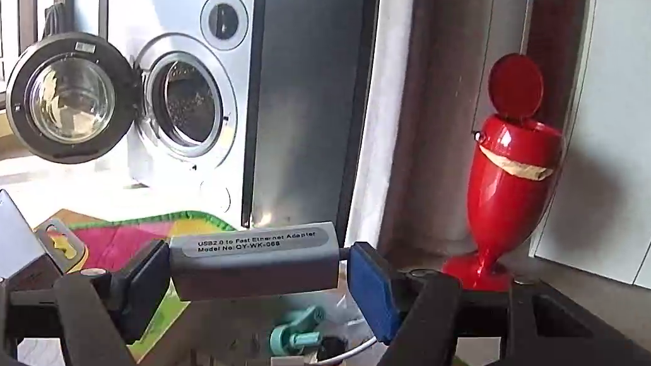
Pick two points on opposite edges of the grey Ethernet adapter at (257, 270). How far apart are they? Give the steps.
Physical span ≈ 2.1 cm
Edge pixels: (253, 228), (260, 297)
Span in the image = √((260 - 253)² + (297 - 228)²) = 69 px
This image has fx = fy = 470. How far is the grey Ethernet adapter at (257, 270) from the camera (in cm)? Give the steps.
Depth = focal length × physical span / span in the image = 470 × 2.1 / 69 = 14.3 cm
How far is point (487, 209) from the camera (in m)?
1.141
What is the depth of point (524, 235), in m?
1.136
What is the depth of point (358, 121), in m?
1.281
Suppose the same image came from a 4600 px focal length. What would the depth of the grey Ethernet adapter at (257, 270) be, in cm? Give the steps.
Depth = focal length × physical span / span in the image = 4600 × 2.1 / 69 = 140.0 cm
